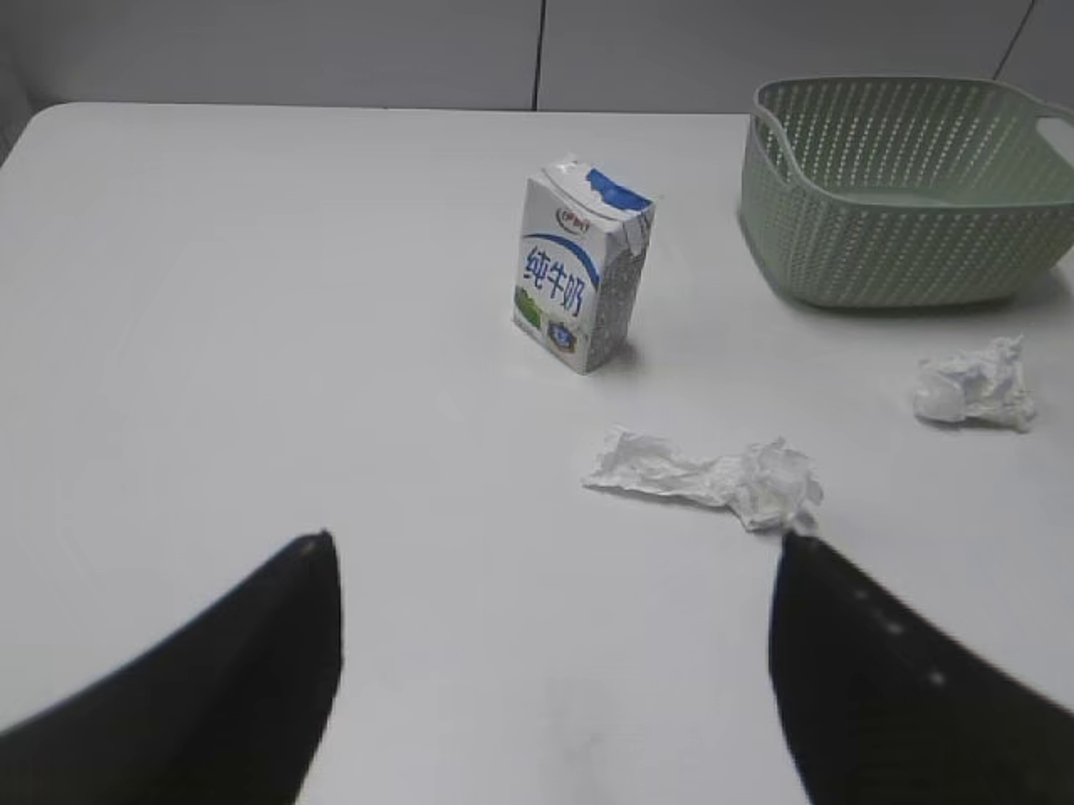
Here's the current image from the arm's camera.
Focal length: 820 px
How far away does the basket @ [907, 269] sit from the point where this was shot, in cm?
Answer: 48.3 cm.
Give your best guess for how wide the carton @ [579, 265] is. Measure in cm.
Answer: 6.2 cm.
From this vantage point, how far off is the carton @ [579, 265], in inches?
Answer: 15.4 in.
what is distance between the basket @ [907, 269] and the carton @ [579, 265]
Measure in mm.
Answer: 215 mm.
